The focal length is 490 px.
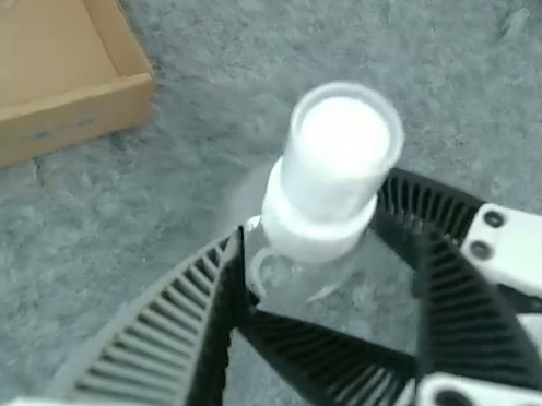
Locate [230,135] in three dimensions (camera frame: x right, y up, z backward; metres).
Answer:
(-0.028, 0.046, -0.339)

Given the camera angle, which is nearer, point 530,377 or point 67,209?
point 530,377

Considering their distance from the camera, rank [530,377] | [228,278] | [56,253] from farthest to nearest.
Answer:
[56,253] → [228,278] → [530,377]

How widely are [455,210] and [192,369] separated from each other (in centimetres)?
10.9

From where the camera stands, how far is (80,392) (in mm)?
86

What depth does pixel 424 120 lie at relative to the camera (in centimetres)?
38.6

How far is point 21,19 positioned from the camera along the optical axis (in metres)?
0.332

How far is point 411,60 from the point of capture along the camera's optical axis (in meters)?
0.403

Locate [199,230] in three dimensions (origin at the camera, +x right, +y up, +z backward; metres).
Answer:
(-0.044, -0.017, -0.311)

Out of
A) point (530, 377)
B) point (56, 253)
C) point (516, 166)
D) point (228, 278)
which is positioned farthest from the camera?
point (516, 166)

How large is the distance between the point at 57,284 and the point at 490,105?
353mm

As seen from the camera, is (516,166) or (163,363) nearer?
(163,363)

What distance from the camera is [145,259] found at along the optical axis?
0.297m

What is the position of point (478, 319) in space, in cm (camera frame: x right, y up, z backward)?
(3.8, -2.1, -8.9)

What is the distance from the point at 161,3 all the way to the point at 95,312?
222mm

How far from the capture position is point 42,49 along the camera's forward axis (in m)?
0.330

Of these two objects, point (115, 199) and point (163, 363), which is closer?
point (163, 363)

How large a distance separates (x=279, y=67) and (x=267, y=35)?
29mm

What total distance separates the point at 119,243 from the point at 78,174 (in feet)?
0.164

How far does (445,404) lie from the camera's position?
0.072m

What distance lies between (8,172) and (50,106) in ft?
0.201

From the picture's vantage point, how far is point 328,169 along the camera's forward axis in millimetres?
100

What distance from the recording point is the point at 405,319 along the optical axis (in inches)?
12.95
